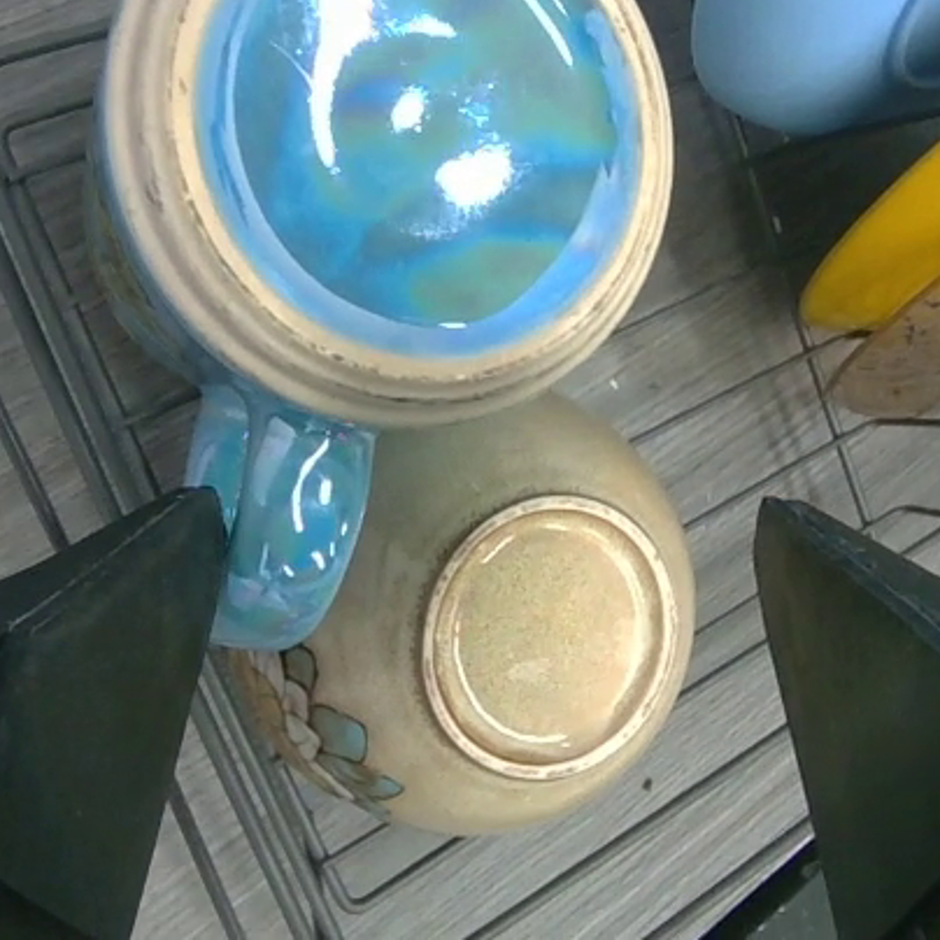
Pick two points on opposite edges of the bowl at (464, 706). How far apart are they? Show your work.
Actual size ≈ 9.5 cm
Edge pixels: (358, 803), (624, 441)
Size in pixels = √((624 − 358)² + (803 − 441)²) = 449 px
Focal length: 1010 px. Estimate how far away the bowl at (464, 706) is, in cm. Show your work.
Distance = focal length × actual size ÷ size in pixels = 1010 × 9.5 ÷ 449 = 21.4 cm
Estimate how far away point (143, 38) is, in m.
0.123
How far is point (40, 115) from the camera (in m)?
0.243
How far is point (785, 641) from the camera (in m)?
0.131
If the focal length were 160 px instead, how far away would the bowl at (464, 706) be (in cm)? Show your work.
Distance = focal length × actual size ÷ size in pixels = 160 × 9.5 ÷ 449 = 3.4 cm
